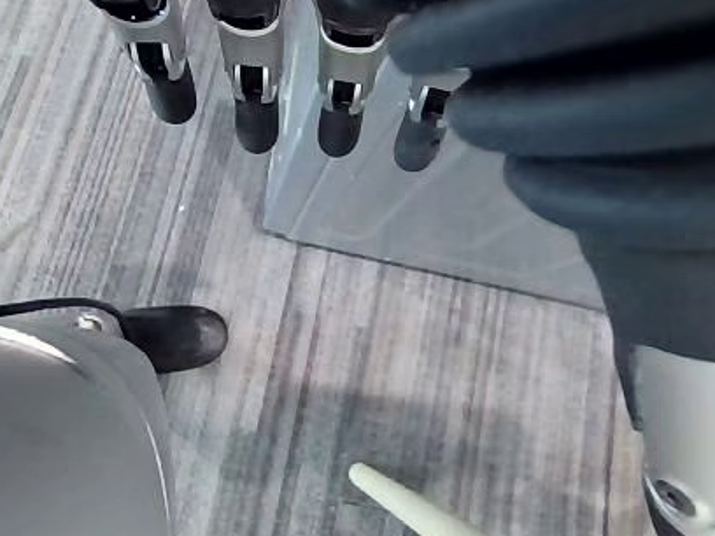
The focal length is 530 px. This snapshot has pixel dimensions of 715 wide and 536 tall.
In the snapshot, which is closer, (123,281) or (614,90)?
(614,90)

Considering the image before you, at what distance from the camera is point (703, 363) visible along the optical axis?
74 mm

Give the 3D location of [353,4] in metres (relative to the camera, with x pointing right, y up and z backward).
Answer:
(-0.001, 0.034, -0.067)

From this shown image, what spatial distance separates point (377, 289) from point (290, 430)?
0.18m

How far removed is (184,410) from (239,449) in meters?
0.07

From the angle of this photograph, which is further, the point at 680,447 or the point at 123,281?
the point at 123,281

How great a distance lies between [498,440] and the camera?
1.963 ft

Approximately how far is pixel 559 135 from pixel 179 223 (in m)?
0.56

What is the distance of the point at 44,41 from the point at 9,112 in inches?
3.63

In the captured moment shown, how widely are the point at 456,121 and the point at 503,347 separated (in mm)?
570

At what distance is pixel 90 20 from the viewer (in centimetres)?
60.1

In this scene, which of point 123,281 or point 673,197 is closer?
point 673,197

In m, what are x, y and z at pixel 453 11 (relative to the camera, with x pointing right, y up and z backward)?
(0.011, 0.029, -0.059)

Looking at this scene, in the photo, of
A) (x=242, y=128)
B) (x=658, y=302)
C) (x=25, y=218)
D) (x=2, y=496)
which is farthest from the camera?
(x=25, y=218)

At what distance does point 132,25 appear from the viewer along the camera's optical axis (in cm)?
11.7

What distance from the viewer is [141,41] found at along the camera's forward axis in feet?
0.42

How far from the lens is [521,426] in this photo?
60.5 cm

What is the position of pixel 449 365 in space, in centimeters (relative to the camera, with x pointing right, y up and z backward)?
(10.5, -10.9, -60.4)

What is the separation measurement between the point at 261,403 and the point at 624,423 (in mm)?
418

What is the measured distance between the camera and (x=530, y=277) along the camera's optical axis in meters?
0.57

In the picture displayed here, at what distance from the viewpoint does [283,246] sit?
1.942 ft

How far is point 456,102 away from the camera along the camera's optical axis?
0.08 metres

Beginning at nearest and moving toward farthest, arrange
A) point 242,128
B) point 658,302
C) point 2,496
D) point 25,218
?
1. point 658,302
2. point 2,496
3. point 242,128
4. point 25,218
